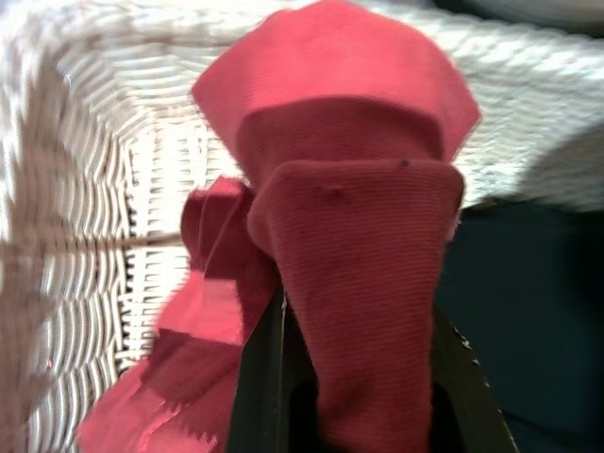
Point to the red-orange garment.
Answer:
[350,236]

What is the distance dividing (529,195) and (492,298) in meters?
0.057

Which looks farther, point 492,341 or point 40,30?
point 492,341

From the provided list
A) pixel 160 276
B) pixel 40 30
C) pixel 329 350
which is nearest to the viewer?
pixel 329 350

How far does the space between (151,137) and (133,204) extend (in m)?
0.032

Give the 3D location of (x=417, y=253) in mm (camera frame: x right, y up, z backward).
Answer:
(21, -4, -67)

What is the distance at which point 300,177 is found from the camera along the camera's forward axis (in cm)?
6.8

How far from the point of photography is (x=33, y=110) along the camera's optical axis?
0.403 ft

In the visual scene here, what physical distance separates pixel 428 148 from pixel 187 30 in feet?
0.316

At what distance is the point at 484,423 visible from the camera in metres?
0.062

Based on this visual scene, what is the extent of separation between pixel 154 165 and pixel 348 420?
145mm

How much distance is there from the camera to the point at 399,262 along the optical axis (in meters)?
0.066

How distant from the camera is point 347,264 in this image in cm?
6.7

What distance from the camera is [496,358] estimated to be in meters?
0.178

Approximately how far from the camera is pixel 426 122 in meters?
0.079

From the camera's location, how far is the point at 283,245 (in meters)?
0.070

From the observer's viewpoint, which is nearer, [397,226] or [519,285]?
[397,226]

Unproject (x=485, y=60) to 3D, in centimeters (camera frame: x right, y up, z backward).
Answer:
(6.9, 6.3, -13.6)
